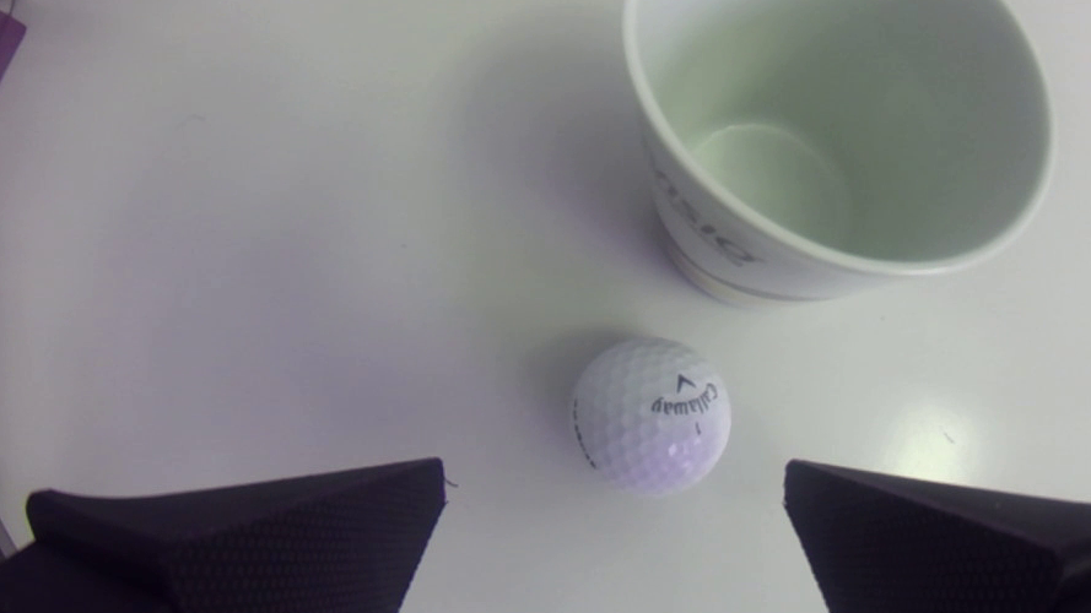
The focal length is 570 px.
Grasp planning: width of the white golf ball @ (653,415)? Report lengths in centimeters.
Looks like 4.0 centimeters.
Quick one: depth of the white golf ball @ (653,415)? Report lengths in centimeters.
13.1 centimeters or so.
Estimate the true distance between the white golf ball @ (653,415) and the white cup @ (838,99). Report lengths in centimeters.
Estimated: 10.2 centimeters.
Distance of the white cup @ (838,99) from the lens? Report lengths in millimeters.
Close to 142 millimeters.
